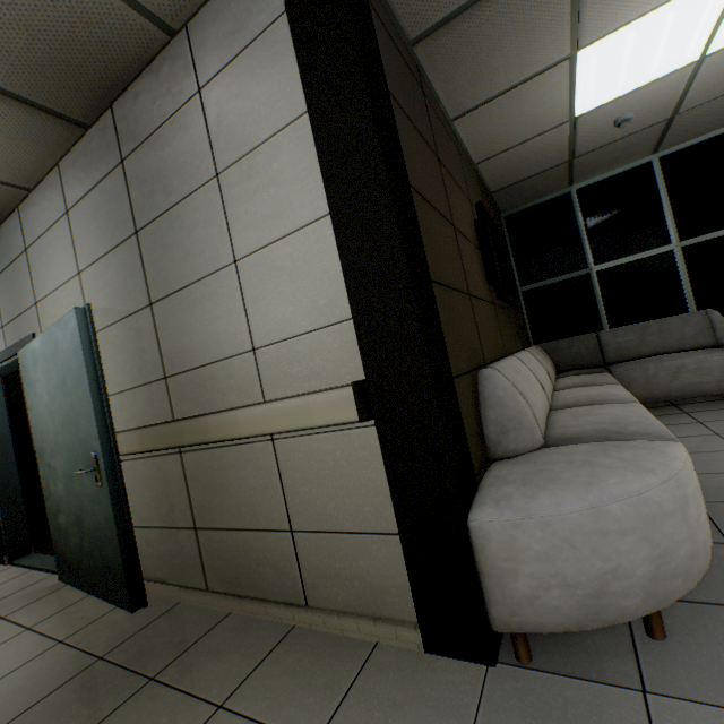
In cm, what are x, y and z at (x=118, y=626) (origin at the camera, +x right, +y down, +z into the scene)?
(-153, 165, 227)

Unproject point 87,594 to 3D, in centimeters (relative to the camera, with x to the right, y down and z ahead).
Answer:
(-213, 180, 281)

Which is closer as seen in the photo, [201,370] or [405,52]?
[201,370]

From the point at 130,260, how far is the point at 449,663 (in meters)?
2.86

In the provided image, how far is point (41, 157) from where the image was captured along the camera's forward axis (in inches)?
106

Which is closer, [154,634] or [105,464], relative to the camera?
[154,634]

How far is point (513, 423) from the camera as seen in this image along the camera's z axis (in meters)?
1.93

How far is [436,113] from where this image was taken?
2.85 meters

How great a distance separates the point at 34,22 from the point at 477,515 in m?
3.14

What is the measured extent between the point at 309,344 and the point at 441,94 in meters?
2.55

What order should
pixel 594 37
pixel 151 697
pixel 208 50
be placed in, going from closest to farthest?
pixel 151 697, pixel 208 50, pixel 594 37

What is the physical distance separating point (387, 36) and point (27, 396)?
390 centimetres

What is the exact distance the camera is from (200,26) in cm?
195

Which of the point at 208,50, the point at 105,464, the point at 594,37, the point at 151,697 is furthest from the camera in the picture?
the point at 594,37

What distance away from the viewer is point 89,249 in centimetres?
267

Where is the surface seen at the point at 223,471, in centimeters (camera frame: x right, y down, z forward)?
(-81, 64, 213)

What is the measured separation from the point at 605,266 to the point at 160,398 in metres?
5.89

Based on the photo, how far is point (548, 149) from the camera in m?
4.16

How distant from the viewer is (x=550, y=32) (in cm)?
255

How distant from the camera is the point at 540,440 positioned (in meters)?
1.99

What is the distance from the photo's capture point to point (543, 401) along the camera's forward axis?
105 inches

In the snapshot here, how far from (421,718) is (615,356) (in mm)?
5222

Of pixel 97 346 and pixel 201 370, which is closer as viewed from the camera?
pixel 201 370
